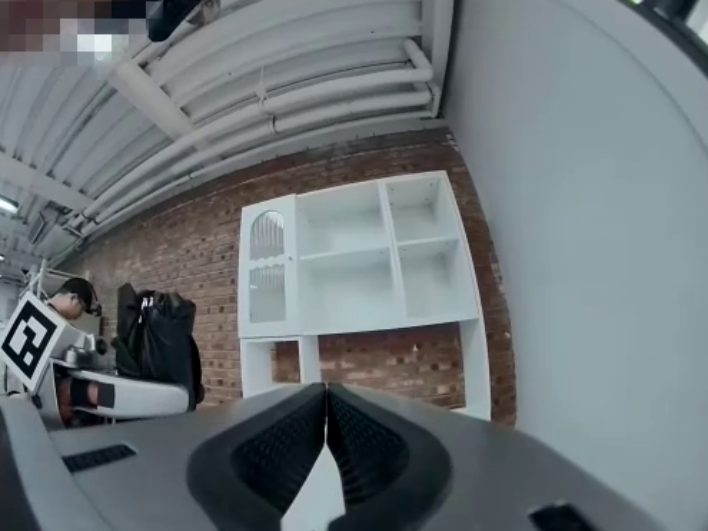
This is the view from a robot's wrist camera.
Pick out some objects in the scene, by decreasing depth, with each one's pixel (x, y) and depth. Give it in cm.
white shelf cabinet: [392, 252], 82.0 cm
black bag: [155, 341], 16.3 cm

